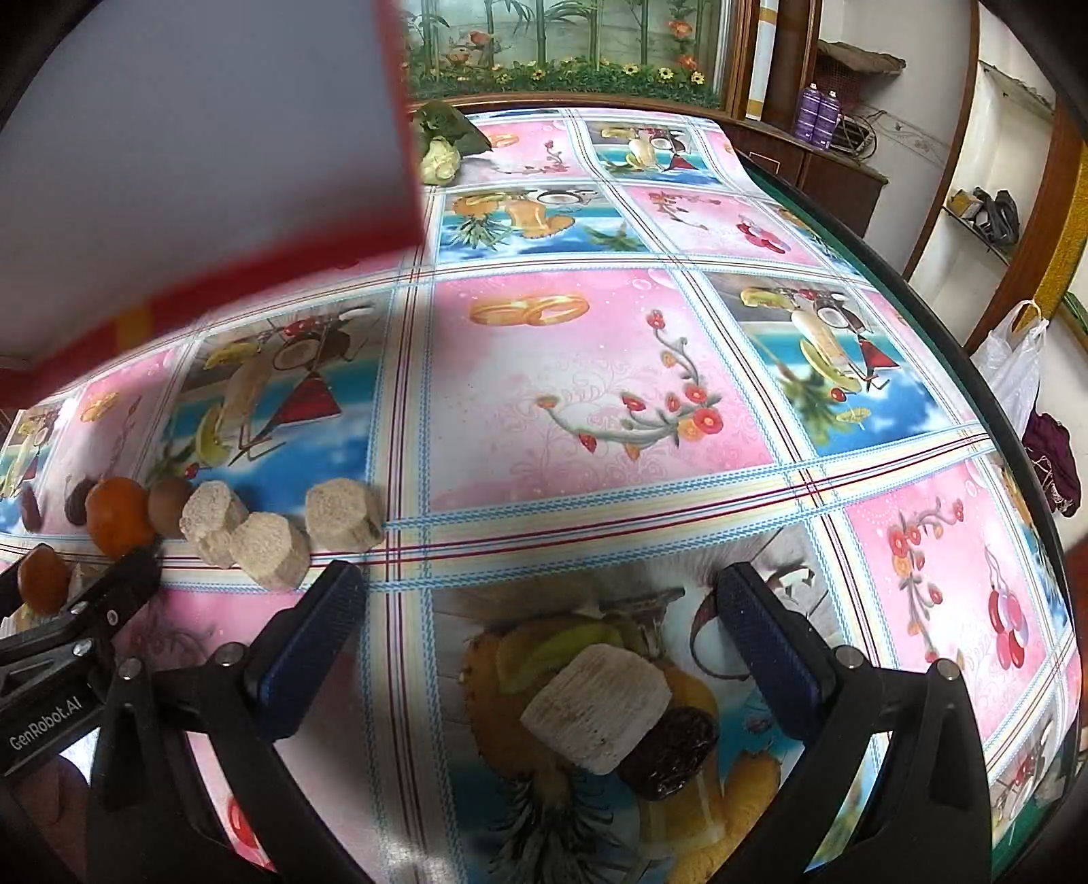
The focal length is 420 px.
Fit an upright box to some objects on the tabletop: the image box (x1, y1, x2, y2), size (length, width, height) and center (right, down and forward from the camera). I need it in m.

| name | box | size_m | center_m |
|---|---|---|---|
| beige chunk | [179, 481, 248, 568] | [0.026, 0.023, 0.017] | [-0.110, 0.028, 0.108] |

